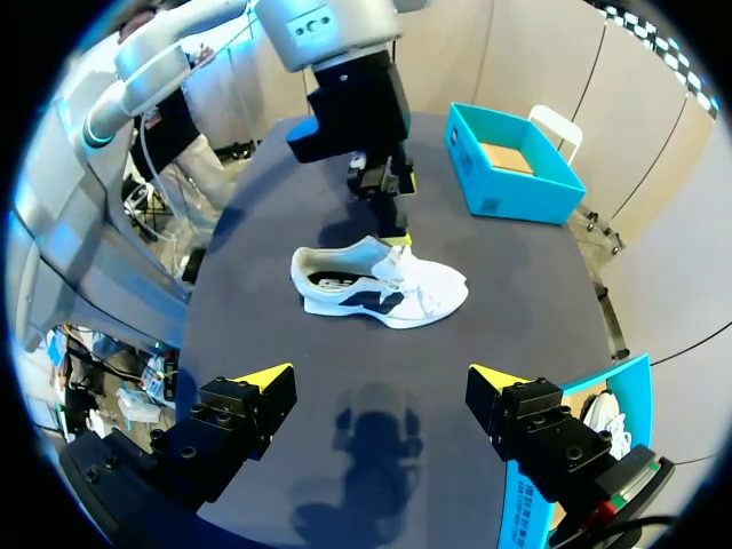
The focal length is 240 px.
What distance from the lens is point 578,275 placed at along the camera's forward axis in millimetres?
462

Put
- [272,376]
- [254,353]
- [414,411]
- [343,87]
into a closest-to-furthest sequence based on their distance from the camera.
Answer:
[272,376]
[343,87]
[414,411]
[254,353]

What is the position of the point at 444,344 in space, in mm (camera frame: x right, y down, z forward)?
(106, 108, 393)

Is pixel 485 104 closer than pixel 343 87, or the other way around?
pixel 343 87

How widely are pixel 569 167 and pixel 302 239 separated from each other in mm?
708

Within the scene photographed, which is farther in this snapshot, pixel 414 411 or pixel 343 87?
pixel 414 411

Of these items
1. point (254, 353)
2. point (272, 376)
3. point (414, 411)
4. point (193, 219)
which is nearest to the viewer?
point (272, 376)

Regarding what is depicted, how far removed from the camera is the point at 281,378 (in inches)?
3.85

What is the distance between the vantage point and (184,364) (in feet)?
1.15

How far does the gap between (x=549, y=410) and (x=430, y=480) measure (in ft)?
1.15

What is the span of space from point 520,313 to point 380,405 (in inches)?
12.40

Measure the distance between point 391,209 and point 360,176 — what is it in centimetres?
4.2

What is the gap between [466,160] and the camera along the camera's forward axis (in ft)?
1.71

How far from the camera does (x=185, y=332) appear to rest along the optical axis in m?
0.38

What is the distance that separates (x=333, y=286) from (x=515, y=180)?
1.384 ft

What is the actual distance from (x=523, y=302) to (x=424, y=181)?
380mm

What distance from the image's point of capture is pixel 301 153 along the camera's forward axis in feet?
0.61

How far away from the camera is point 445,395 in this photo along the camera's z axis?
1.161ft

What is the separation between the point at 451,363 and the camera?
378 mm

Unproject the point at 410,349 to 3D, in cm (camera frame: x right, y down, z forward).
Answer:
(4.6, 11.3, 39.0)

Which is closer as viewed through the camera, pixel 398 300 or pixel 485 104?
pixel 398 300

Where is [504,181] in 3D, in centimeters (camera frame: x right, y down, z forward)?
(25.5, -20.9, 42.4)

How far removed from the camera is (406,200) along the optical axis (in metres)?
0.54
